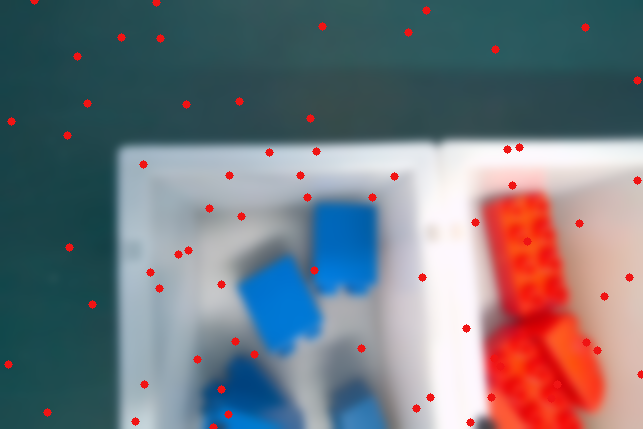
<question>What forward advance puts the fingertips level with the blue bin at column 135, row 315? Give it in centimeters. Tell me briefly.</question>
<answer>Approximately 3.9 cm.</answer>
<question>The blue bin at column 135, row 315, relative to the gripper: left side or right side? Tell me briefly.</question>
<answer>My answer: left.</answer>
